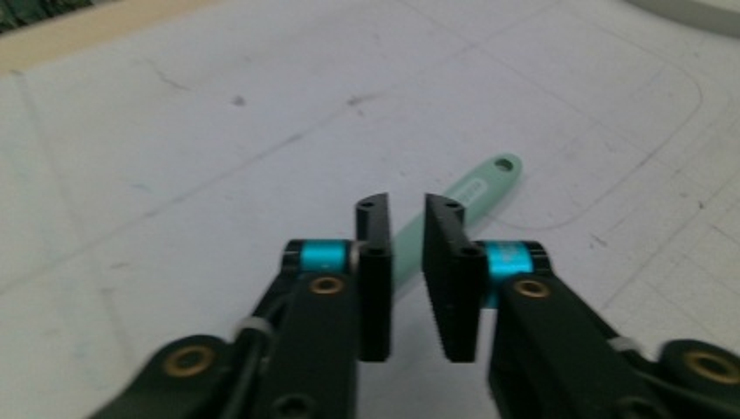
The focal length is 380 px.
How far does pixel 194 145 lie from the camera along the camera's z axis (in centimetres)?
16.4

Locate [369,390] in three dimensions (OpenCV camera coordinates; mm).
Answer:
(0, 52, 108)

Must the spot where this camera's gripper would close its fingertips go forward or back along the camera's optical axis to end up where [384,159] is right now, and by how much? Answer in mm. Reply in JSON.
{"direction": "forward", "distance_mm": 44}

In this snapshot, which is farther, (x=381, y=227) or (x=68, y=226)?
(x=68, y=226)

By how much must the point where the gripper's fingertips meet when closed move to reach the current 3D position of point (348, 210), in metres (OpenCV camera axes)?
(-0.018, -0.007, 0.030)

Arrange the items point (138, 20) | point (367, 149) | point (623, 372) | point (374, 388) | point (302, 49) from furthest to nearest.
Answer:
point (138, 20)
point (302, 49)
point (367, 149)
point (374, 388)
point (623, 372)

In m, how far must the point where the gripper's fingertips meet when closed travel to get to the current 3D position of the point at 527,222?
0.055

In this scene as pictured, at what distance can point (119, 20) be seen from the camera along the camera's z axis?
0.225 m

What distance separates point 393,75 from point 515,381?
0.158 meters

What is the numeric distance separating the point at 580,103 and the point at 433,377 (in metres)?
0.143

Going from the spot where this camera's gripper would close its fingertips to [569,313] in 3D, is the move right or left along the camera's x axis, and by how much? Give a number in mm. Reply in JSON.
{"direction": "right", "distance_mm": 22}

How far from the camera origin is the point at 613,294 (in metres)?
0.123

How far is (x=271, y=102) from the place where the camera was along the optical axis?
179 millimetres

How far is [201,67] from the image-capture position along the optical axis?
0.640ft

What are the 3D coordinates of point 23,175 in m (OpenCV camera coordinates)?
(-0.143, -0.014, 0.155)

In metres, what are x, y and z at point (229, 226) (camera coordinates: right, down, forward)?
(-0.052, 0.006, 0.140)

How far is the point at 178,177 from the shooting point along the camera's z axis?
6.04 inches

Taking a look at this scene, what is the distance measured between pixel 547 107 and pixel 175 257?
169 mm

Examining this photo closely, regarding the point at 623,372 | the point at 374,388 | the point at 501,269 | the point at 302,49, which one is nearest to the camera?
the point at 623,372

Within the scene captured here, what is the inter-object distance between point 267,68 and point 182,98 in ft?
0.145

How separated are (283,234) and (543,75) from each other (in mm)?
149

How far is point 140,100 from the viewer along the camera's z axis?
0.181m

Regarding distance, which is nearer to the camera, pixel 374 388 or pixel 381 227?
pixel 381 227

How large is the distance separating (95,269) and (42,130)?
8.7 cm

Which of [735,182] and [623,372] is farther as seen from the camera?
[735,182]

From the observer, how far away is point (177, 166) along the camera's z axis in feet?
0.514

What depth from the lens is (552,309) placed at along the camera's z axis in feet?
0.200
